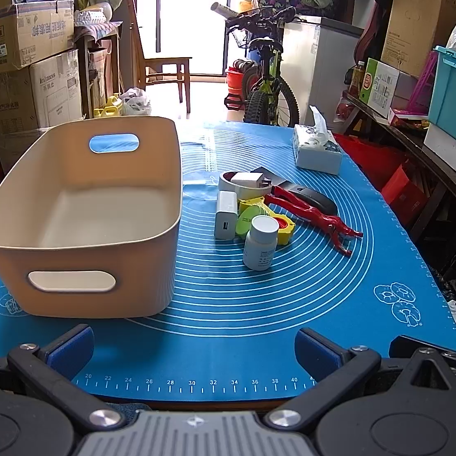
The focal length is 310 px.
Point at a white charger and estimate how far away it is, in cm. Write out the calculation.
Location: (226, 199)
Opposite edges: (224, 239), (228, 191)
Size in pixels = √((228 − 224)² + (239 − 191)²) = 48 px
Actual size ≈ 6.7 cm
Distance from the camera = focal length × actual size ÷ size in pixels = 310 × 6.7 ÷ 48 = 43.3 cm
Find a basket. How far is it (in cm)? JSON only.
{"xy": [77, 230], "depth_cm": 41.1}
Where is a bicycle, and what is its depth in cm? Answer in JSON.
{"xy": [262, 95], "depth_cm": 89.4}
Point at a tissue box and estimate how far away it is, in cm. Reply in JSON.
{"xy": [324, 158], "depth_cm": 55.0}
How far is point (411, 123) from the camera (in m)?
0.84
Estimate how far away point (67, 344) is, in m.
0.11
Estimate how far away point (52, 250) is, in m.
0.22
